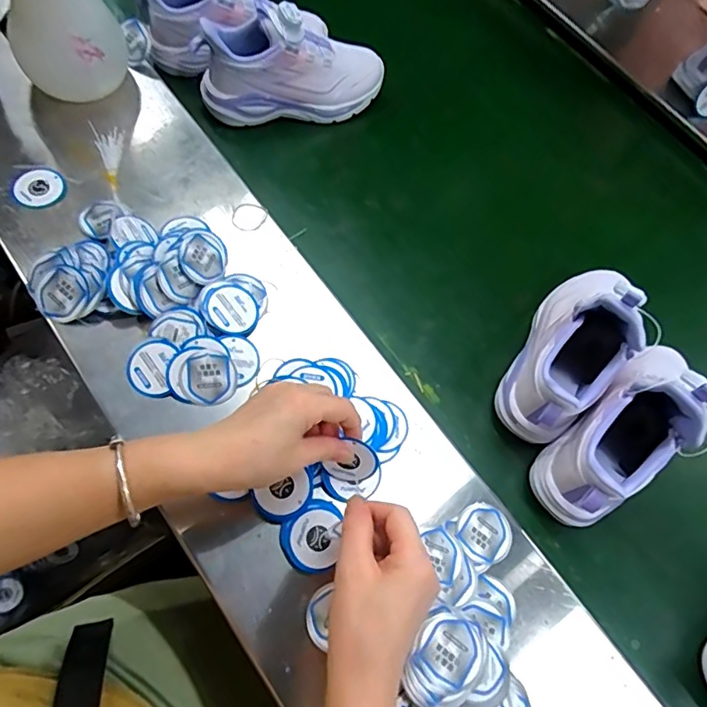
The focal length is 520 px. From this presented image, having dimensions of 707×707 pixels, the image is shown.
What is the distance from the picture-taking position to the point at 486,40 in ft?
2.327

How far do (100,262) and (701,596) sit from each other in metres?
0.634

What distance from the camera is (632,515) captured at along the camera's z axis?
486 millimetres

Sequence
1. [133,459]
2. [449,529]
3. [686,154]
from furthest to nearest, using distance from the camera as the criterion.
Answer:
[686,154], [449,529], [133,459]

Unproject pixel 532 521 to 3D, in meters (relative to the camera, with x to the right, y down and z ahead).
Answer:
(0.167, 0.157, 0.485)

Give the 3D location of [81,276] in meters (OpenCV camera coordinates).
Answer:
(-0.243, -0.069, 0.462)

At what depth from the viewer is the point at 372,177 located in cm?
61.8

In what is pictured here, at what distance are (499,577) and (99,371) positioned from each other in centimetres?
38.1

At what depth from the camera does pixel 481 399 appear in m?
0.527

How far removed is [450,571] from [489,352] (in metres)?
0.229

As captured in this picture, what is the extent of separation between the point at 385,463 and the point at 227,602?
203 millimetres

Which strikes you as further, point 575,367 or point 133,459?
point 575,367

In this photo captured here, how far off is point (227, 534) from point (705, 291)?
62.7 centimetres

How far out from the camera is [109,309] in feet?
1.543

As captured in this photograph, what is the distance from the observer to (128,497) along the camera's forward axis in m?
0.337

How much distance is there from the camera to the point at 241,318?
483 millimetres

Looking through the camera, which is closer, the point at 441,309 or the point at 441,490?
the point at 441,490

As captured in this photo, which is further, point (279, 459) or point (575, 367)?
point (575, 367)

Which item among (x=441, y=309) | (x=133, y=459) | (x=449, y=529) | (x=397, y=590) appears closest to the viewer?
(x=397, y=590)

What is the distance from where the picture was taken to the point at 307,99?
609 mm

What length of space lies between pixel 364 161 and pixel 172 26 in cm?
25.9

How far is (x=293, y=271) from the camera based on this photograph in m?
0.524

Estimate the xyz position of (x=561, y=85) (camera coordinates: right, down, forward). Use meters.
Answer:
(0.286, -0.368, 0.710)
